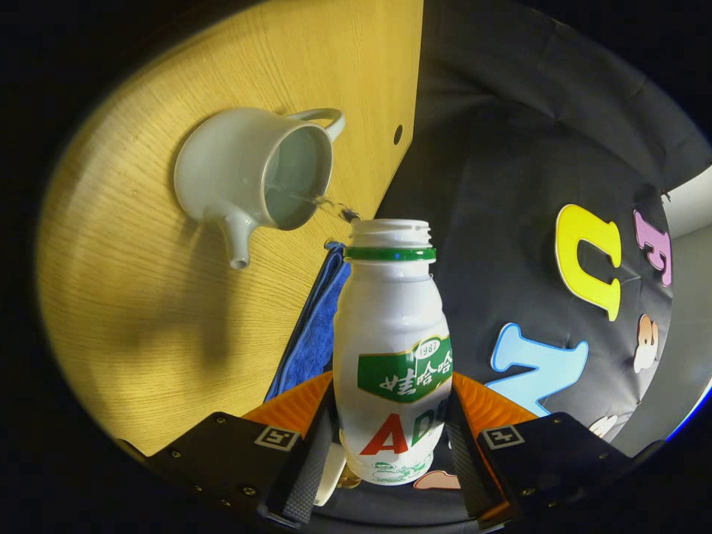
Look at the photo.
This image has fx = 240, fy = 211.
Can you estimate how far the surface at (530,216) is from the surface at (535,387) in cm? Return JSON.
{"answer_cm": 40.9}
Say the depth of the surface at (530,216). (in cm) Return JSON.
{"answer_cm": 39.9}
The surface at (514,202): how much farther than the surface at (535,387) in cm? Return JSON.
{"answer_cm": 11.6}
Of the surface at (339,364) and the surface at (487,325), which has the smaller depth? Return JSON.
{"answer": "surface at (339,364)"}
how far apart the surface at (514,202) and the surface at (555,334)
(in cm) Return JSON.
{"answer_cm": 33.5}
